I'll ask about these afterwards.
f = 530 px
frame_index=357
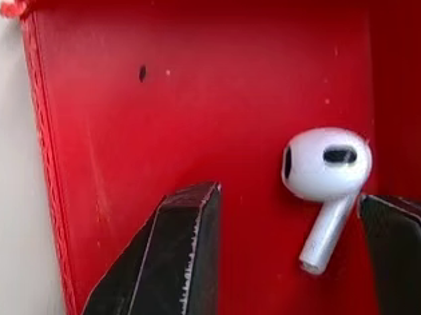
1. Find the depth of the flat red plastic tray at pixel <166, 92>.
approx. 11.0cm
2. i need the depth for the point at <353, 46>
approx. 11.5cm
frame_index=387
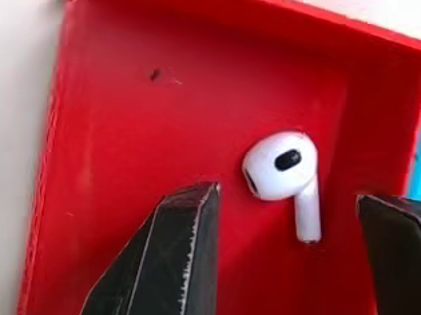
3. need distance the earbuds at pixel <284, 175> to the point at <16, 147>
approx. 6.1cm
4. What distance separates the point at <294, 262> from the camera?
approx. 14.2cm
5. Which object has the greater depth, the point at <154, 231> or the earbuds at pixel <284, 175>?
the earbuds at pixel <284, 175>
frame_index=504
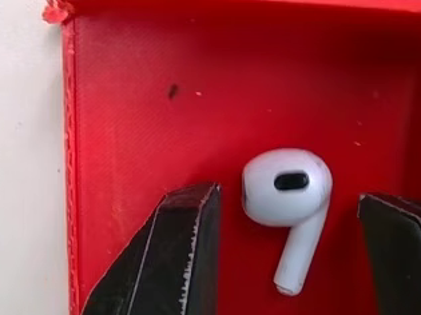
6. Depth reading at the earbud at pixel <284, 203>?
approx. 9.8cm
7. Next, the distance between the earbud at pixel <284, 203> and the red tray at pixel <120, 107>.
approx. 3.7cm
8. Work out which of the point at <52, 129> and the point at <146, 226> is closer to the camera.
the point at <146, 226>
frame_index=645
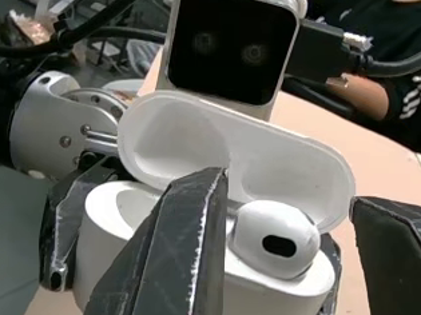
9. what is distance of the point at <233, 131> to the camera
approx. 13.1cm
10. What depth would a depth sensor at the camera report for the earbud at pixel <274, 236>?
approx. 11.0cm
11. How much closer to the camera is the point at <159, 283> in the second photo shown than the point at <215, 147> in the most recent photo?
6.5cm
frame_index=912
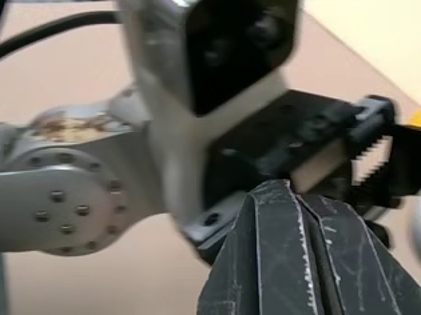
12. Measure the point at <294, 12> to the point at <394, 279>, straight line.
approx. 10.1cm
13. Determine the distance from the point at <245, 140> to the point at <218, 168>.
approx. 1.3cm
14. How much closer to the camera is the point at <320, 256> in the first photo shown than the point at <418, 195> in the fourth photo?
55.3cm
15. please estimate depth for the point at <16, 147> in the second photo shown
approx. 11.9cm
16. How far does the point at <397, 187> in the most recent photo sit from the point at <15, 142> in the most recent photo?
approx. 15.6cm
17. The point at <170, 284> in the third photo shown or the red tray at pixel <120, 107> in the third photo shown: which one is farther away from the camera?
the red tray at pixel <120, 107> in the third photo shown
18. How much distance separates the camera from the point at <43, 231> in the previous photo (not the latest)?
approx. 14.0cm
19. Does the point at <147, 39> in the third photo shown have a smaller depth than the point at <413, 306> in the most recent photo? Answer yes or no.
no
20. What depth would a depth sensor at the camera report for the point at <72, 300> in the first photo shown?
approx. 11.1cm
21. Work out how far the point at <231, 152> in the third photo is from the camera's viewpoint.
approx. 10.7cm
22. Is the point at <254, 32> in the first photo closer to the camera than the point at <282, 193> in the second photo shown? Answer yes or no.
yes
